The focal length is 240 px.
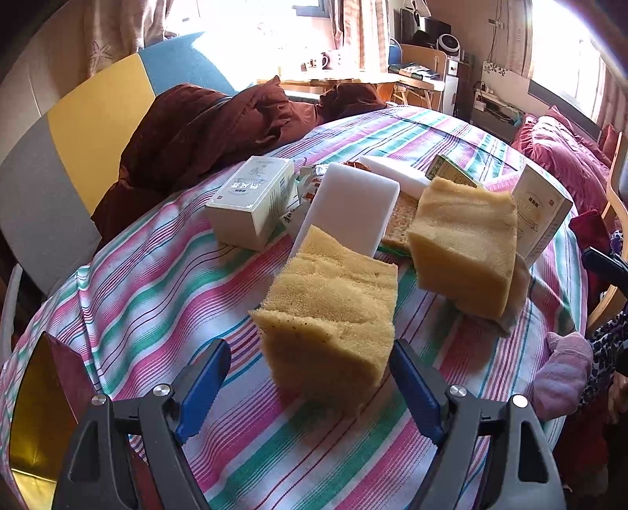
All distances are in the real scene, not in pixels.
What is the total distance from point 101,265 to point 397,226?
1.186 feet

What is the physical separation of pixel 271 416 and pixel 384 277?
112mm

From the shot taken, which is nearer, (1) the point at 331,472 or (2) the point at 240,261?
(1) the point at 331,472

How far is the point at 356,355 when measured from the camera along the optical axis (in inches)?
3.57

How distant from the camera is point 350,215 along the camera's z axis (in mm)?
174

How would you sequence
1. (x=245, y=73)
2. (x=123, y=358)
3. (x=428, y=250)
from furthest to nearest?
(x=245, y=73) > (x=123, y=358) > (x=428, y=250)

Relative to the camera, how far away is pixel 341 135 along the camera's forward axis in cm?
37.7

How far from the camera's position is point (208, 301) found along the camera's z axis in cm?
18.2

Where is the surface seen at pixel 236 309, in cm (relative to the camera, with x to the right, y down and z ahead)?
(-5.9, 2.8, 18.9)

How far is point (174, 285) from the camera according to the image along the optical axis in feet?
0.661

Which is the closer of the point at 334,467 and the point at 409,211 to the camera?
the point at 334,467

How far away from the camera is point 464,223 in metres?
0.131

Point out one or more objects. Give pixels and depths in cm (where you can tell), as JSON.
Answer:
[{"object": "tall white carton", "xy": [544, 212]}, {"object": "pale green box", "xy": [253, 200], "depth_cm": 19.5}, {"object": "white foam block", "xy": [349, 204], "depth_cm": 17.5}, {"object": "pink sock", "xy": [561, 377]}, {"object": "striped desk", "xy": [157, 283], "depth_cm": 21.0}, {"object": "beige sock", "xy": [514, 298], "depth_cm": 13.2}]

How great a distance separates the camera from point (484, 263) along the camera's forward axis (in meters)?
0.111

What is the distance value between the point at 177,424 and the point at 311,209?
16.4 centimetres

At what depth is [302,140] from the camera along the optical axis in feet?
1.212

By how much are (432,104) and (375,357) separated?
224.3 cm

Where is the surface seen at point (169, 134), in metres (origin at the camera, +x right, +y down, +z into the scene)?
(-0.209, -0.210, 0.273)
